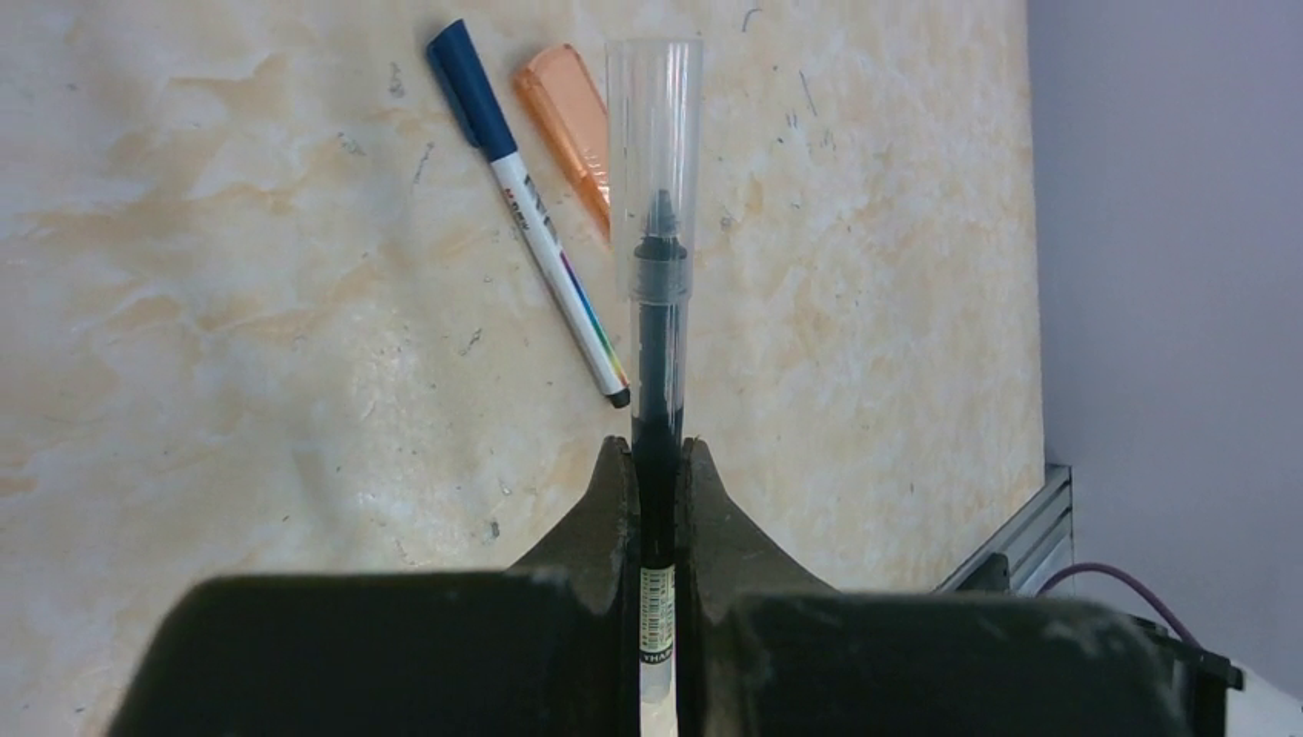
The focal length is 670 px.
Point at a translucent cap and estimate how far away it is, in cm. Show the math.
Pixel: (653, 68)
Endpoints: (655, 40), (655, 301)
Apparent size = 301 - 40 = 261 px
Real size ~ 3.9 cm
Distance from the camera = focal length * real size / apparent size = 670 * 3.9 / 261 = 10.0 cm
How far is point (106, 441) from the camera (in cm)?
15.4
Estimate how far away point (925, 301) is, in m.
0.455
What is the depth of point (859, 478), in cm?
39.7
